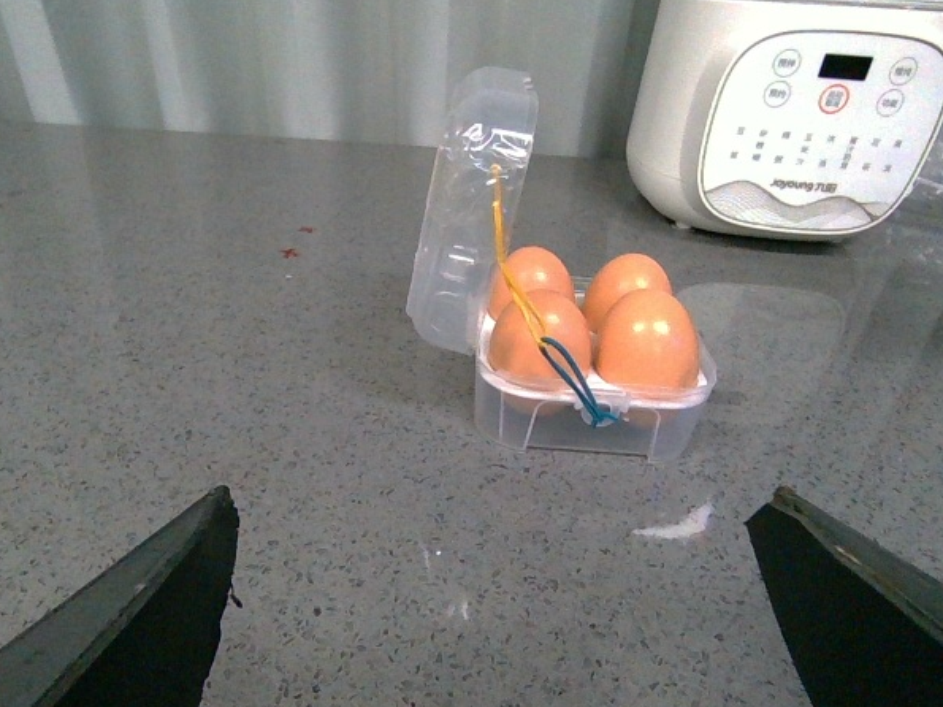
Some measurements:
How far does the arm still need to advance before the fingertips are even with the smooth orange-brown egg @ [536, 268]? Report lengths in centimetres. Roughly 19.3 cm.
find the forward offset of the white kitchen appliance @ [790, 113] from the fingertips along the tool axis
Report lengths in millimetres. I'd say 380 mm.
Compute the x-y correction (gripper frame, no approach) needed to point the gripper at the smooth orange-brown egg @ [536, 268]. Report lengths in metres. Move the gripper 0.036 m right and 0.030 m down.
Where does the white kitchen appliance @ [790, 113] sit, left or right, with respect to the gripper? Right, that's it.
